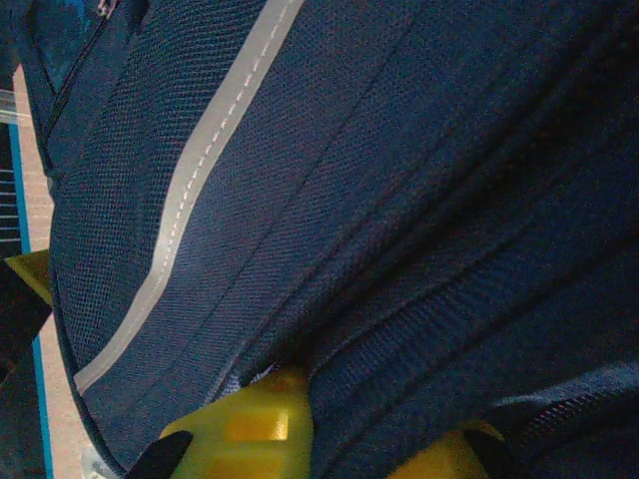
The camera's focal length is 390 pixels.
Looking at the surface at (272, 409) and the surface at (41, 173), the one further back is the surface at (41, 173).
In the real scene, the surface at (272, 409) and the surface at (41, 173) are separated by 56.9 centimetres, point to point.
The depth at the surface at (327, 393) is 7.2 centimetres.
The photo places the surface at (300, 140) at a depth of 8.3 centimetres.
Between the surface at (0, 331) and the surface at (352, 129), the one closer to the camera is the surface at (352, 129).
